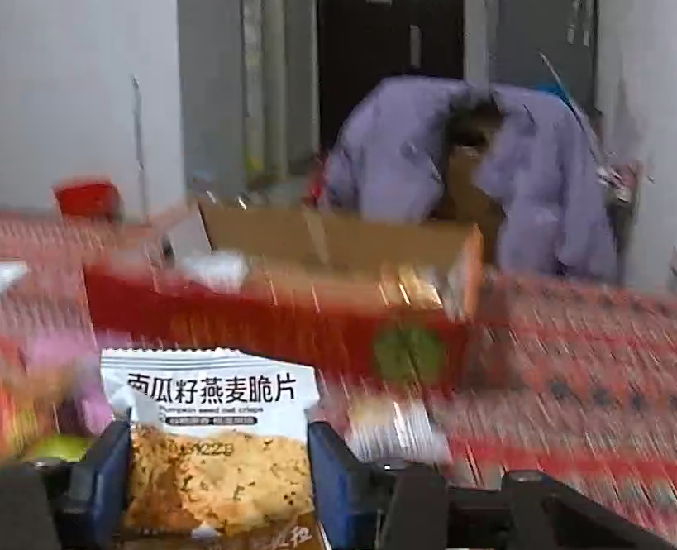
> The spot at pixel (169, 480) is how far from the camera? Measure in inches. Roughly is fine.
About 5 inches from the camera.
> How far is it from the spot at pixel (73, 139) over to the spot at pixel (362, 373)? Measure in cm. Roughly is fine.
~307 centimeters
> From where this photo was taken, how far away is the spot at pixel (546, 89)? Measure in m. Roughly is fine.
Somewhere near 2.66 meters.
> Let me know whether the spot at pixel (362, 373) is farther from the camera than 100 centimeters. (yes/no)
no
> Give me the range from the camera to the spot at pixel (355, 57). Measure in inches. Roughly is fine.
Estimated at 186 inches.
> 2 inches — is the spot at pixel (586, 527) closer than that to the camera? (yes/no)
no
